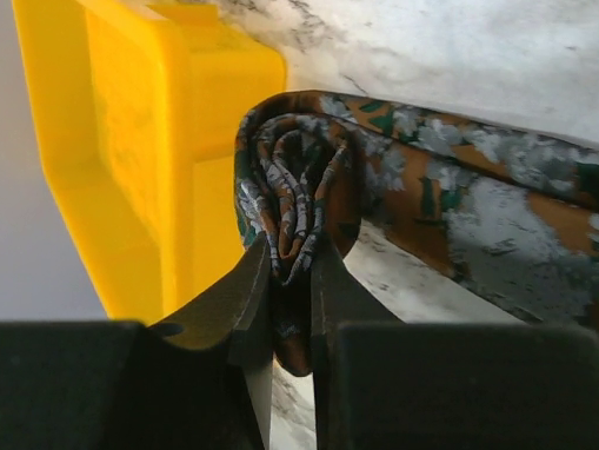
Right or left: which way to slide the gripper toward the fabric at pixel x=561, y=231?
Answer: Should be right.
